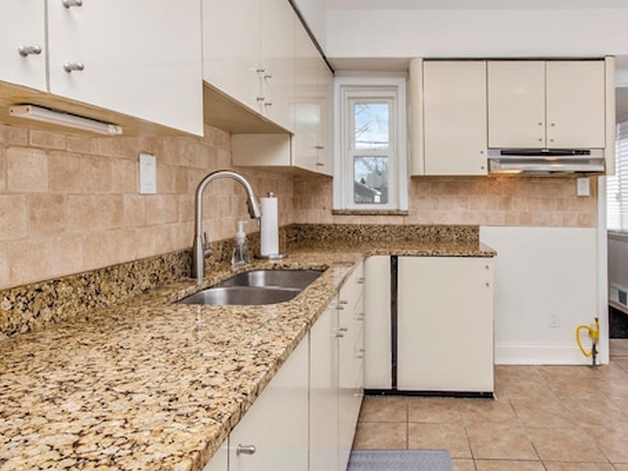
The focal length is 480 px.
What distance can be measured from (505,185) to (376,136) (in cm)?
101

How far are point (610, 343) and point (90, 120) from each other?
4.00 meters

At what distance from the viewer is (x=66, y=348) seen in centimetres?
100

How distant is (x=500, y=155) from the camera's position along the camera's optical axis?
2.94 metres

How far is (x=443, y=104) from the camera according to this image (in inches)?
118

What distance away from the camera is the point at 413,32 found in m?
3.03

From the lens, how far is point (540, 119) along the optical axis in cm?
290

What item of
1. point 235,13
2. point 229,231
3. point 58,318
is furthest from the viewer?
point 229,231

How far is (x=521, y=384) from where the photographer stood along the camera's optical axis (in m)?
2.90

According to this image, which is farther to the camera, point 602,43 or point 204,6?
point 602,43

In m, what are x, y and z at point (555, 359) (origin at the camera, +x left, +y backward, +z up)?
(-1.71, -3.21, -0.88)

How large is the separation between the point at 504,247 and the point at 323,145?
149cm

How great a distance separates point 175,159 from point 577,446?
219cm

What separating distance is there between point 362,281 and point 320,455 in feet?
4.25

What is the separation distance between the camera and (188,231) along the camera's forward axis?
1.93 metres

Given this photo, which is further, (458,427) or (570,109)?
(570,109)

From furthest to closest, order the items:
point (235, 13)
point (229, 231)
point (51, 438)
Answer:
point (229, 231) → point (235, 13) → point (51, 438)

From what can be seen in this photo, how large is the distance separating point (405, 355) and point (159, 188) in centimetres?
177

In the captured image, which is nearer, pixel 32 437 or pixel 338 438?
pixel 32 437

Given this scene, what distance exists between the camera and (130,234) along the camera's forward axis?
154 cm

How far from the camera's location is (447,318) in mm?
2752

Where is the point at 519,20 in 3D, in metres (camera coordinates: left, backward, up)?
(-1.33, -2.94, 1.39)

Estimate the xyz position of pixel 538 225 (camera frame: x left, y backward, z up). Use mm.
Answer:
(-1611, -3263, 69)
